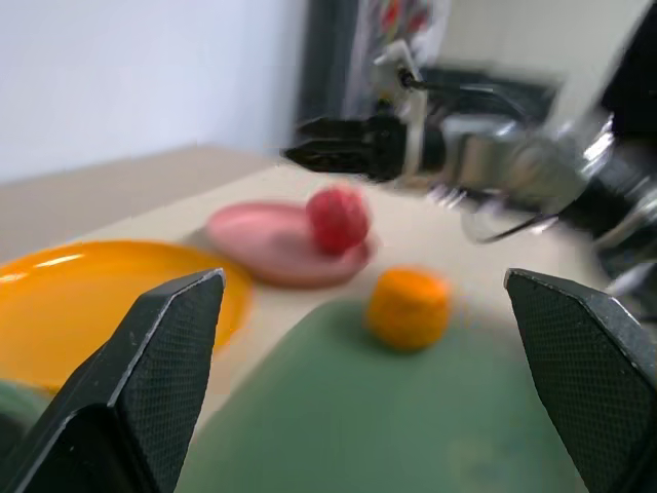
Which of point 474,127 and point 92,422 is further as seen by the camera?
point 474,127

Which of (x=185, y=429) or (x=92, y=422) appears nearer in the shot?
(x=92, y=422)

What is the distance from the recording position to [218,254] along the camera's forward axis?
42.8cm

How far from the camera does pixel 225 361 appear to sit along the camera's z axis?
0.943 feet

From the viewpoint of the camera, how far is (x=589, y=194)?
1.047 ft

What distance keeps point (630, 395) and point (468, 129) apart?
30.8 centimetres

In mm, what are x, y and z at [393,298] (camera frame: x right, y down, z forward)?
(50, 39, 314)

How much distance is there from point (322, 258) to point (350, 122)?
167 mm

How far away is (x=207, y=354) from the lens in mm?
89

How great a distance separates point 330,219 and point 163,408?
380mm

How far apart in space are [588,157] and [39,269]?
452mm

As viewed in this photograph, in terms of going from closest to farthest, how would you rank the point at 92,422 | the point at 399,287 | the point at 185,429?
the point at 92,422, the point at 185,429, the point at 399,287

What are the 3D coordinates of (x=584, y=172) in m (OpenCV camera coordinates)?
(0.201, -0.060, 0.314)

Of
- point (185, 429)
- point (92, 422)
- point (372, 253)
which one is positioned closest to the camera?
point (92, 422)

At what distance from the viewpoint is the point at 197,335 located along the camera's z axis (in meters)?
0.084

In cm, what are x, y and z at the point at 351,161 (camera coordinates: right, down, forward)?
(1.9, -7.3, 34.1)

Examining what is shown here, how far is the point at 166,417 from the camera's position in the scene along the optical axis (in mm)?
68

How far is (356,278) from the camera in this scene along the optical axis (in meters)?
0.434

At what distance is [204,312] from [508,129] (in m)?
0.317

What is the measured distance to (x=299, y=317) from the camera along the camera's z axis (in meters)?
0.350

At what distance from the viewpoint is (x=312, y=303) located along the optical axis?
0.375m

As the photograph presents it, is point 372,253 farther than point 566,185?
Yes

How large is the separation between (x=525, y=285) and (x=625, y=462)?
39 millimetres
